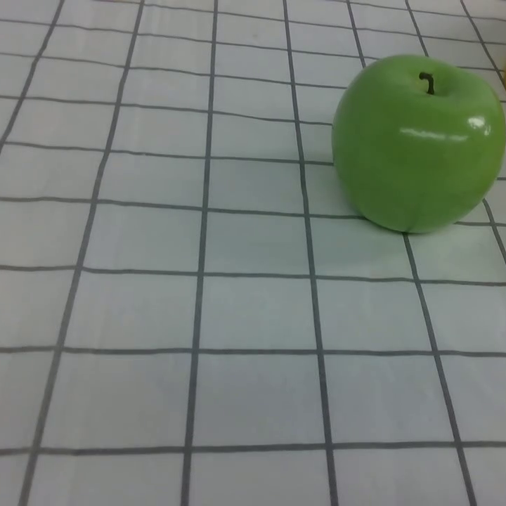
the green apple span across ... 7.6 cm
viewer distance to the green apple ... 25.9 cm
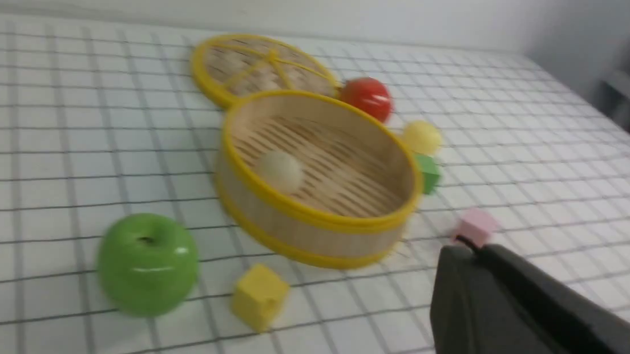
the basket at x=330, y=224 span across ... 19.8 cm
viewer distance to the basket at x=330, y=224 ... 46.8 cm
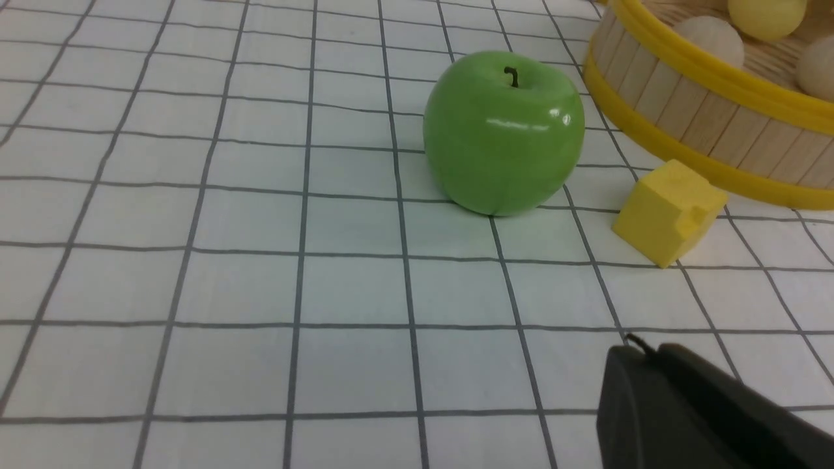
viewer distance to the basket ... 33.2 cm
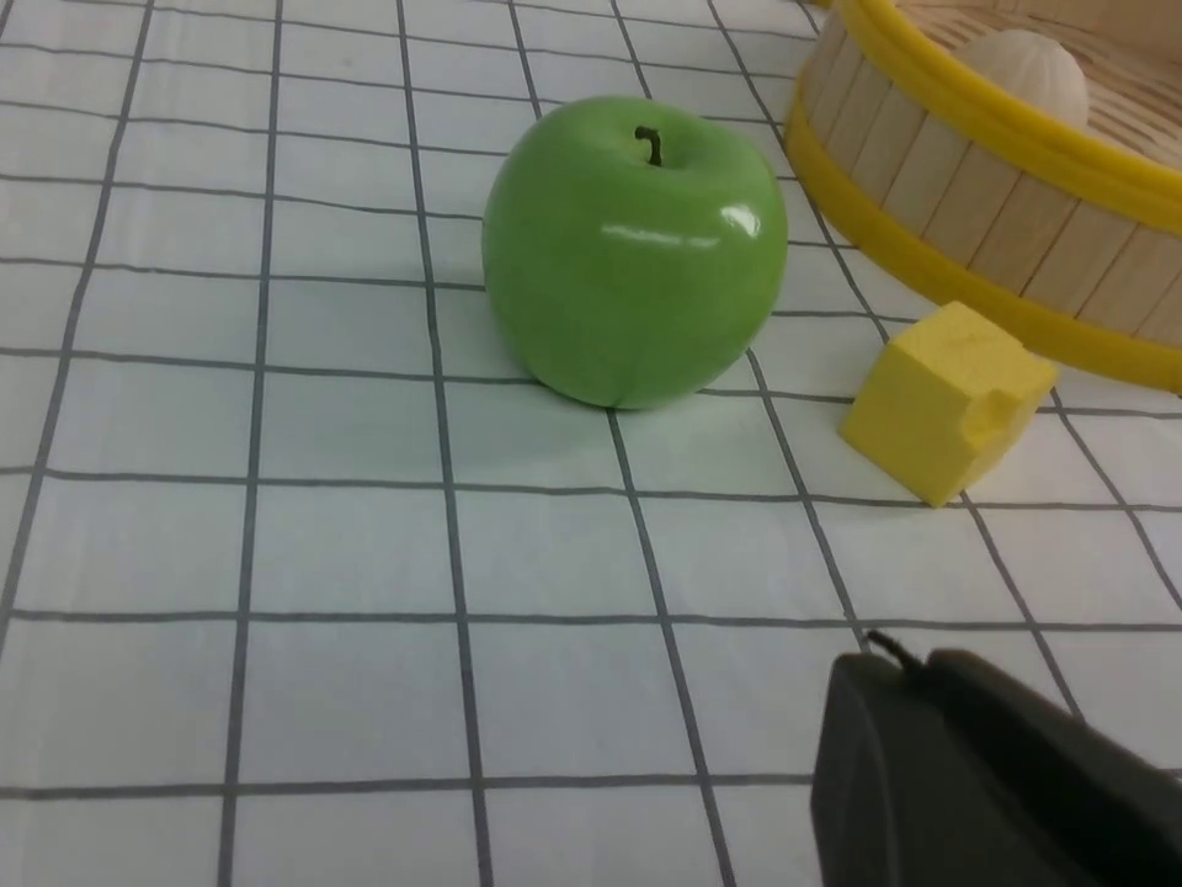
viewer distance to the basket ... 33.0 cm
